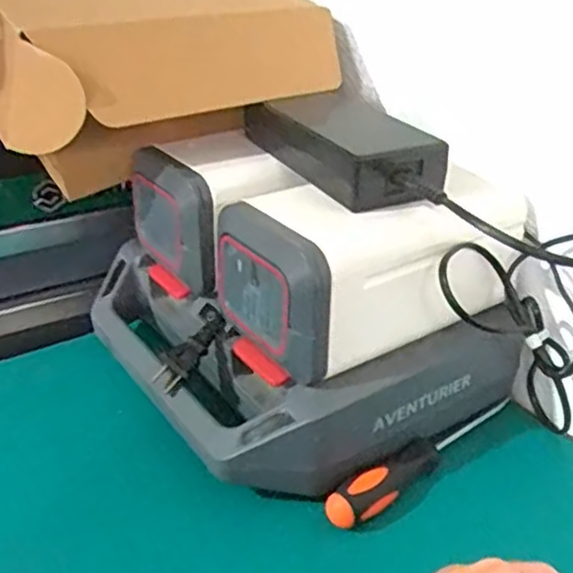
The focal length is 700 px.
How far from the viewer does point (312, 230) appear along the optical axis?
40.9 cm

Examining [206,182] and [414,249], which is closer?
[414,249]

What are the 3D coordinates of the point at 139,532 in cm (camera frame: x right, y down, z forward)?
(-12.5, 20.9, 59.3)

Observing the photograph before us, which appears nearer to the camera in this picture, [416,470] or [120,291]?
[416,470]

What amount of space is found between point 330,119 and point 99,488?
369 mm

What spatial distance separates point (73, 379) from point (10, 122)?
0.659 feet

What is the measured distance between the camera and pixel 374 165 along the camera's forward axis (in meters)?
0.427

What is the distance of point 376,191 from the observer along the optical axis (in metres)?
0.434

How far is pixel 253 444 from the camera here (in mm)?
426

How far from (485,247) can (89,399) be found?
32.2cm

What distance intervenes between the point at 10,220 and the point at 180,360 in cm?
23.9

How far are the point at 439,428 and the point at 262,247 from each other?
0.611 feet

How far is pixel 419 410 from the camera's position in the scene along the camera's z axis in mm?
468

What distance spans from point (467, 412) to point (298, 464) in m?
0.152

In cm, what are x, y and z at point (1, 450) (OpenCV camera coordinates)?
(-22.4, 12.9, 55.0)

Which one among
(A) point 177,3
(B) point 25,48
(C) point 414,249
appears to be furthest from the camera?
(A) point 177,3

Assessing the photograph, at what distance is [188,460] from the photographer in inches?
22.77

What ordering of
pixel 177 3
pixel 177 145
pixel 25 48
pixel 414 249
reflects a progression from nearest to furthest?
pixel 414 249 < pixel 25 48 < pixel 177 145 < pixel 177 3

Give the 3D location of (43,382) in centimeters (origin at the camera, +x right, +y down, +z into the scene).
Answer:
(-19.2, 7.6, 55.5)

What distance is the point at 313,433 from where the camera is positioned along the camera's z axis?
417 millimetres

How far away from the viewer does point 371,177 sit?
42.9 centimetres

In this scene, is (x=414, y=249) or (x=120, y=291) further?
(x=120, y=291)

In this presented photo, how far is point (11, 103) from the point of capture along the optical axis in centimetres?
51.1
